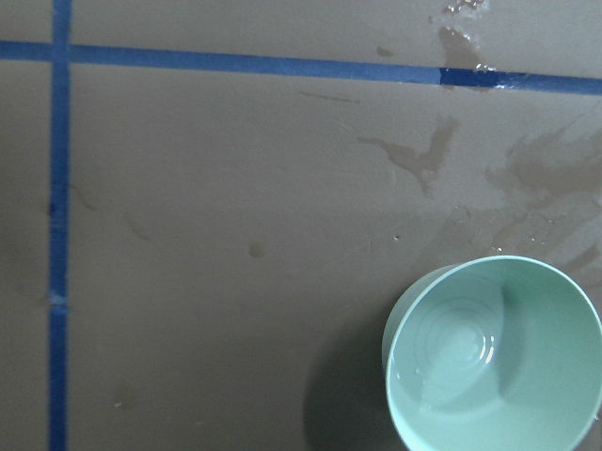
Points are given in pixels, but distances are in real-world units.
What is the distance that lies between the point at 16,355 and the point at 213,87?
0.180m

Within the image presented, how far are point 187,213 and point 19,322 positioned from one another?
4.20 inches

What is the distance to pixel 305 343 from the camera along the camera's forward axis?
0.254m

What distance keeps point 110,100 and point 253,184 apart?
0.089 m

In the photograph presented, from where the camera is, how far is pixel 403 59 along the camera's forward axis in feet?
0.832

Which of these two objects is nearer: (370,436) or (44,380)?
(44,380)

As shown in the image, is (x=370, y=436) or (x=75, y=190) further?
(x=370, y=436)

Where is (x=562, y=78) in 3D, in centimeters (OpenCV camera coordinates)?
(15.9, -9.1, 26.5)

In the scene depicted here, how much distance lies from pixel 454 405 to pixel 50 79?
0.957 ft

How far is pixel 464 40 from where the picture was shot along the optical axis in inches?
10.13

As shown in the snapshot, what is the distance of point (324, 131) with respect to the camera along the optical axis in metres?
0.250

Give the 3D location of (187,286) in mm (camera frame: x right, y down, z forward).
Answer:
(-64, 33, 245)

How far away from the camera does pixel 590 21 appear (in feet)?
0.872

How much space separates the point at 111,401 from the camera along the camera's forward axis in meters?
0.242

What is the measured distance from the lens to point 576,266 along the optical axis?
272 millimetres

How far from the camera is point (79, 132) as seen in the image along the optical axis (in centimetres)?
23.4

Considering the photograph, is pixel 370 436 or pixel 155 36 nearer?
pixel 155 36

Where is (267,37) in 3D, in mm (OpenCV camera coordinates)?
(-19, -107, 244)

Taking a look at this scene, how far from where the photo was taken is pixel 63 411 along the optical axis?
0.785 ft

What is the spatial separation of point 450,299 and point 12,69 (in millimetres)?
272

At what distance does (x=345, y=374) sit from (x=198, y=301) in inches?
3.76
